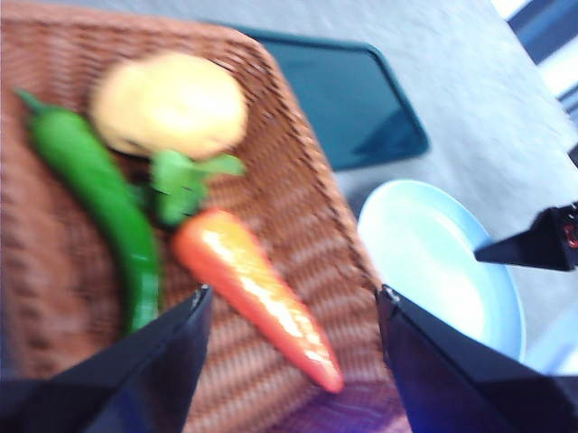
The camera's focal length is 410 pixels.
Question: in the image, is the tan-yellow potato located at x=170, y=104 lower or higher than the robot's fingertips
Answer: The tan-yellow potato located at x=170, y=104 is higher in the image.

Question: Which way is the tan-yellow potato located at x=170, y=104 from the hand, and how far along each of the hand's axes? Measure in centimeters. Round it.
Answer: Seen from the gripper's frame, the fingertips reach the tan-yellow potato located at x=170, y=104 by moving 7 cm left, 5 cm up and 13 cm forward.

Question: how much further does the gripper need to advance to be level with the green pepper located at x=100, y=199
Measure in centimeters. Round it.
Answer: Along where the gripper points, the separation between its tips and the green pepper located at x=100, y=199 is 9 cm.

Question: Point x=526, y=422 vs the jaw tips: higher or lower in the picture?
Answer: Point x=526, y=422 is lower in the picture.

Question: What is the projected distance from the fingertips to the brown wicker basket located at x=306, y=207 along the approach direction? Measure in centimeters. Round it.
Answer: Projected onto the approach axis, the distance from the fingertips to the brown wicker basket located at x=306, y=207 comes to 16 cm.

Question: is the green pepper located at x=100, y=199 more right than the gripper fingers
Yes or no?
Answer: No

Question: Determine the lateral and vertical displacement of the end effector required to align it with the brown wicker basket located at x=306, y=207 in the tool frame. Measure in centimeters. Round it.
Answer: Aligning the claw with the brown wicker basket located at x=306, y=207 in the gripper frame takes 1 cm right and 2 cm down.

